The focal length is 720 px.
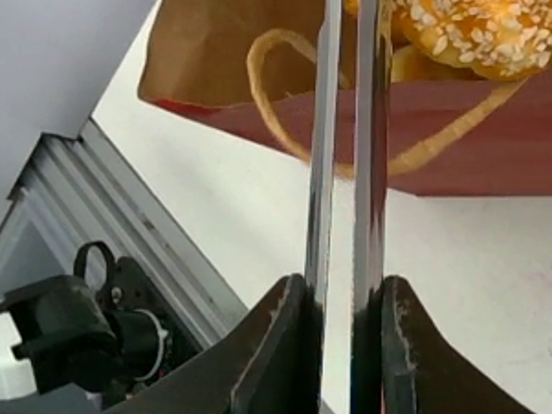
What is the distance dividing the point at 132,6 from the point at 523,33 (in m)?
0.698

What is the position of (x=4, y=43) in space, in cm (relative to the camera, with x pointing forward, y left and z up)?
(78.1, 27.6, 16.9)

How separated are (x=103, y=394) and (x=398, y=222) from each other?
1.010ft

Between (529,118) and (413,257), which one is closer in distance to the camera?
(529,118)

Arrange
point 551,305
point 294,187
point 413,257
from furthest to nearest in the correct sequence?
point 294,187, point 413,257, point 551,305

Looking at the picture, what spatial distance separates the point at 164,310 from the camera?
2.314 feet

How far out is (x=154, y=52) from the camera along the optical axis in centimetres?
34.5

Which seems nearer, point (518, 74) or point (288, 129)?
point (518, 74)

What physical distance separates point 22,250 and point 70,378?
324 millimetres

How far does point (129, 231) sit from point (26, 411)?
215 mm

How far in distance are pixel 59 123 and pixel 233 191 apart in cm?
29.9

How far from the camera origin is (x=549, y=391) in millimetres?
456

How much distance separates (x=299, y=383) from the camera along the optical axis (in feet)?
0.379

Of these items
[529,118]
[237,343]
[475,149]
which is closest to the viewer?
[237,343]

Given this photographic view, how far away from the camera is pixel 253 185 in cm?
66.1

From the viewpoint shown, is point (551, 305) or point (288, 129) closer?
point (288, 129)

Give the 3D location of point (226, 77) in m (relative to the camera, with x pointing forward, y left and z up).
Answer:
(0.352, 0.023, 0.062)

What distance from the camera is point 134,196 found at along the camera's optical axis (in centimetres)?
77.9

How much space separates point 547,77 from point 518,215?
0.901ft

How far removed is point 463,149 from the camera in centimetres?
35.8

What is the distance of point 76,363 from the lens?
605 mm

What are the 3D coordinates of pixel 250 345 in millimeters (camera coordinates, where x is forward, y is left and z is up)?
(104, 3, -20)

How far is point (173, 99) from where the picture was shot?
335 millimetres
